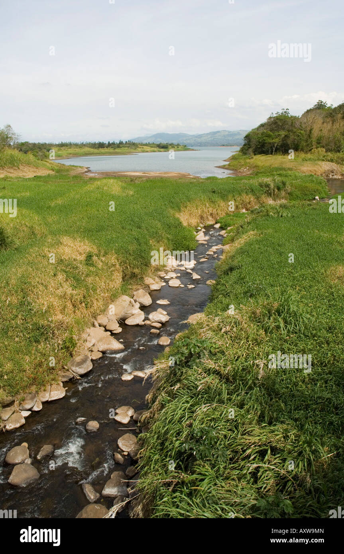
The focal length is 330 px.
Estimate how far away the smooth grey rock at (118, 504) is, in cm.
611.7
